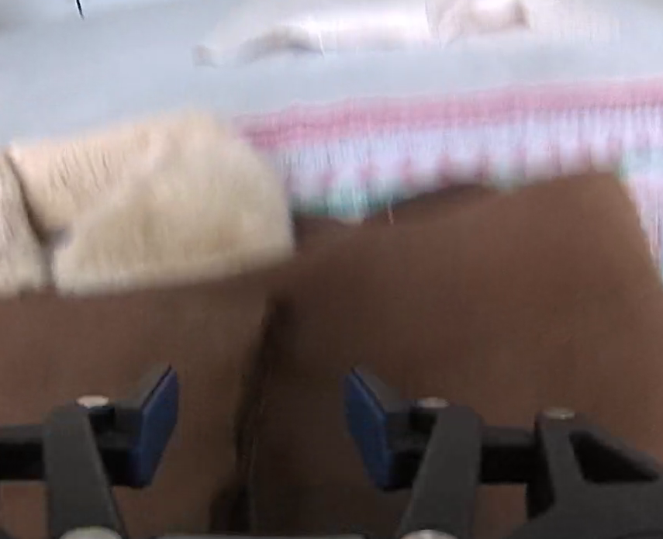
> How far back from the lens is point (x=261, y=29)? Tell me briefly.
Close to 0.710 m.
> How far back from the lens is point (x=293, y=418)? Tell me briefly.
Close to 0.201 m.
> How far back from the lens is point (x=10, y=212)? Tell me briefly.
Close to 0.311 m.
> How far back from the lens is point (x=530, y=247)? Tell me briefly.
Close to 0.230 m.
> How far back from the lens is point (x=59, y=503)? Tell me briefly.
Close to 0.063 m.
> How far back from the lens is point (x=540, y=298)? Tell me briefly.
Close to 0.217 m.
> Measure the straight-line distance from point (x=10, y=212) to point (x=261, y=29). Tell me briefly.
Straight line: 0.499 m.
